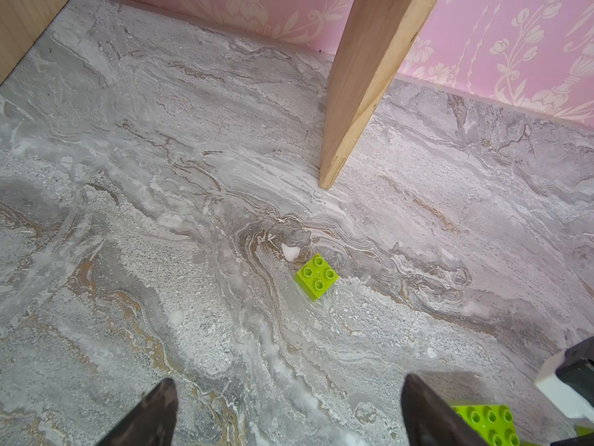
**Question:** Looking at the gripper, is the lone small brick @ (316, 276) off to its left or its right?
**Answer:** Going by the photo, right.

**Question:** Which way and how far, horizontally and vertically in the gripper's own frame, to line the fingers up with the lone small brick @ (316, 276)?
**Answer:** Shift 2.6cm right and 6.7cm down.

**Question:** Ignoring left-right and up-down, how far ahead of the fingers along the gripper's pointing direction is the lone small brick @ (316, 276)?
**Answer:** Close to 16.1cm.

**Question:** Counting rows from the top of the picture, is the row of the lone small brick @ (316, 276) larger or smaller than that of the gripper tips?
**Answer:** The row number is smaller for the lone small brick @ (316, 276).

